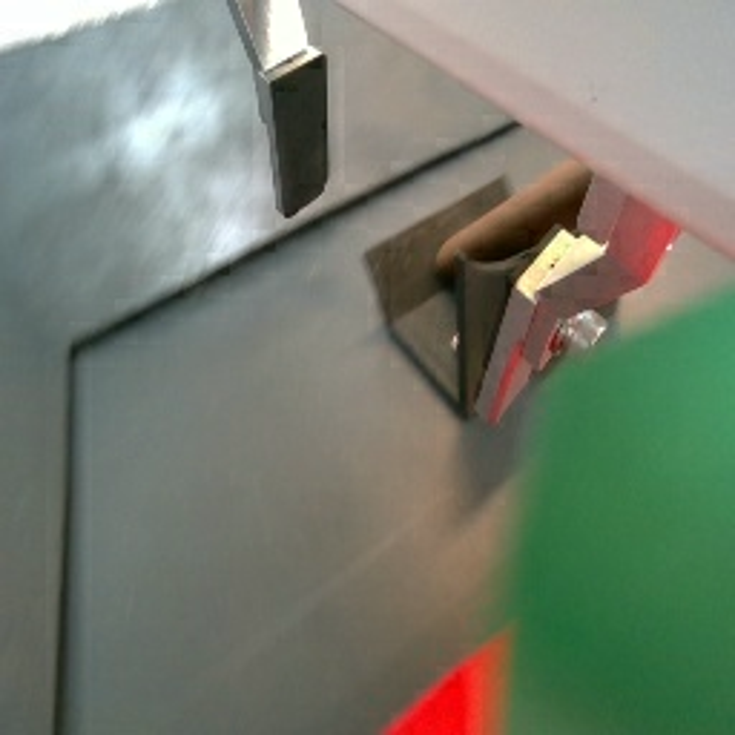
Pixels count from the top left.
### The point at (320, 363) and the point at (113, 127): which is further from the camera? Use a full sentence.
In this photo, of the point at (320, 363) and the point at (113, 127), the more distant one is the point at (113, 127).

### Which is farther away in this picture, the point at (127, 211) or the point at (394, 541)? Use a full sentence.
Of the point at (127, 211) and the point at (394, 541), the camera is farther from the point at (127, 211).

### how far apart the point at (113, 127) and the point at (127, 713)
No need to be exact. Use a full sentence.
The actual distance between the point at (113, 127) and the point at (127, 713) is close to 0.34 metres.

